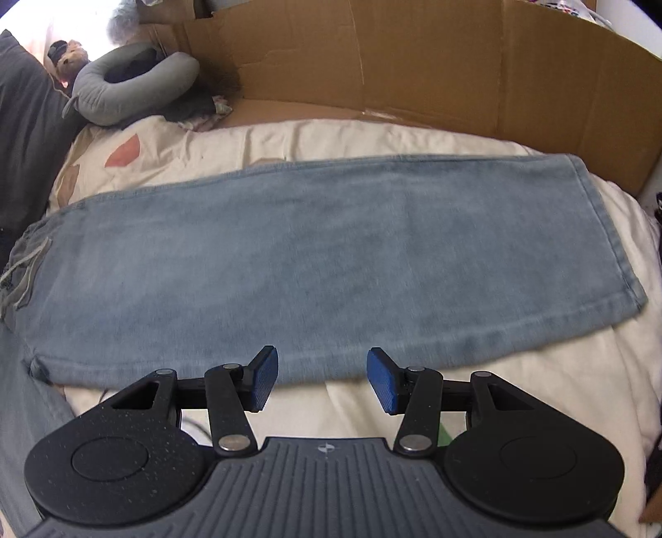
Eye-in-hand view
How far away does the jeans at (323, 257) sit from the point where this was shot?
26.0 cm
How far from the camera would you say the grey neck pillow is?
38.7 cm
